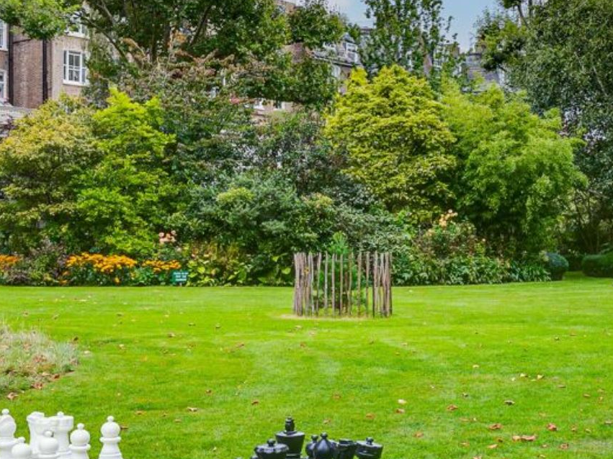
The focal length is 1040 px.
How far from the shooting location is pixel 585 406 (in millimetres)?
10598

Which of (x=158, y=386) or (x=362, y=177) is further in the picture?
(x=362, y=177)

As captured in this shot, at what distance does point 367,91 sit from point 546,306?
1270cm

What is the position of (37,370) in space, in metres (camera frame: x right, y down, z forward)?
(-3.09, 1.62, 11.79)

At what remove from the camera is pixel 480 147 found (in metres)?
30.2

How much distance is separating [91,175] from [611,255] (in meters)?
16.9

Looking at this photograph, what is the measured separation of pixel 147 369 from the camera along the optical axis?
12349 mm

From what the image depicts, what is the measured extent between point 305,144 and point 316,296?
465 inches

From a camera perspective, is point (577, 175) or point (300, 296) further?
point (577, 175)

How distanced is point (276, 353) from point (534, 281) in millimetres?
18450

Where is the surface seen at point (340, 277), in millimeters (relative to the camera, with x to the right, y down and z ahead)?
(604, 861, 18770)

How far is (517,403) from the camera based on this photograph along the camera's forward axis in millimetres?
10708

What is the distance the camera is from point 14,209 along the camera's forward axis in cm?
2780

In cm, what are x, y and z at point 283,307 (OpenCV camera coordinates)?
(-45, 150, 2001)

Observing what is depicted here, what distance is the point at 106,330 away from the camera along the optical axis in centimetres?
1579

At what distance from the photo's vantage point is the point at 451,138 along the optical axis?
31142mm

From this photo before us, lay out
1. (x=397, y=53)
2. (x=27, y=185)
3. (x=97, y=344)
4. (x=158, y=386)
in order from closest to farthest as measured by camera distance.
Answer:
(x=158, y=386)
(x=97, y=344)
(x=27, y=185)
(x=397, y=53)

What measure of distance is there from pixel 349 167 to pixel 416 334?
15.3 m

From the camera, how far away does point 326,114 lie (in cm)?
3849

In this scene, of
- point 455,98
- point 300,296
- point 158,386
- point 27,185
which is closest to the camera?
point 158,386

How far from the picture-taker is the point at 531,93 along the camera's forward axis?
3433 cm

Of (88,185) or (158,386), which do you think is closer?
(158,386)

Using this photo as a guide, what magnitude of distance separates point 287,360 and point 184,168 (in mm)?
17360
